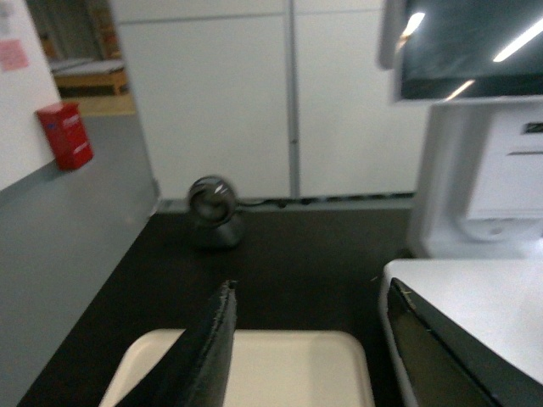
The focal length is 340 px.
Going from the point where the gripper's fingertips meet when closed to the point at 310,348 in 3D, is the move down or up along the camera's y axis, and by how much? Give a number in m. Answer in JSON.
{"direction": "down", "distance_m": 0.156}

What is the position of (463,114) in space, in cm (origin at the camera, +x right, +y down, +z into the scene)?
(23.0, -11.9, 41.8)

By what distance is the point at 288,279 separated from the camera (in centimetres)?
55.5

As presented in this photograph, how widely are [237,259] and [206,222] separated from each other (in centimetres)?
8.8

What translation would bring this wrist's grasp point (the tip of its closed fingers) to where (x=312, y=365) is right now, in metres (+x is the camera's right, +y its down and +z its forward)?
(0.033, 0.169, 0.313)

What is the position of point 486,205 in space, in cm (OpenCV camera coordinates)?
(27.2, -0.6, 44.0)

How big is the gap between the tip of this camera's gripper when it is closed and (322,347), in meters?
0.371

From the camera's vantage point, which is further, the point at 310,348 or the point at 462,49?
the point at 310,348

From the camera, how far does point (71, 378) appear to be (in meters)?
0.423

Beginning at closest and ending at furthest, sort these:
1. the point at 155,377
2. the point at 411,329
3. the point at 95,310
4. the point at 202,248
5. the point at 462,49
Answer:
the point at 155,377, the point at 411,329, the point at 462,49, the point at 95,310, the point at 202,248

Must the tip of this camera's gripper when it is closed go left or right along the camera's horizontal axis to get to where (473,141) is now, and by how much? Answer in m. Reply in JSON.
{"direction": "right", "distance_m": 0.233}

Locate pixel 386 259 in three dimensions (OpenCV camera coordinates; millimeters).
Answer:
(185, 84, 580)

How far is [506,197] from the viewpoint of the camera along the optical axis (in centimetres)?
43.3

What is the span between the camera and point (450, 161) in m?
0.454

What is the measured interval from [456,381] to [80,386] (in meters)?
0.479

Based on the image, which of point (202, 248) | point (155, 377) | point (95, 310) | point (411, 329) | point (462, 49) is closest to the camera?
point (155, 377)

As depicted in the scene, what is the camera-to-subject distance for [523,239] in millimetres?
500

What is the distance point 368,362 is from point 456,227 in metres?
0.234

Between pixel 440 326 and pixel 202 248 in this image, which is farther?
pixel 202 248

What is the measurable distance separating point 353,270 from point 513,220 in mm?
242

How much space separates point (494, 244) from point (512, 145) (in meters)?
0.165

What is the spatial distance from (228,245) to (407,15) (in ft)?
1.464

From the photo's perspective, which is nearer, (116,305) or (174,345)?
(174,345)

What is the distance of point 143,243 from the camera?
25.76 inches

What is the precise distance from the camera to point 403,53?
1.122ft

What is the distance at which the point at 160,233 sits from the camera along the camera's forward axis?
2.236 ft

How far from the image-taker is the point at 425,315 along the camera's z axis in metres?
0.083
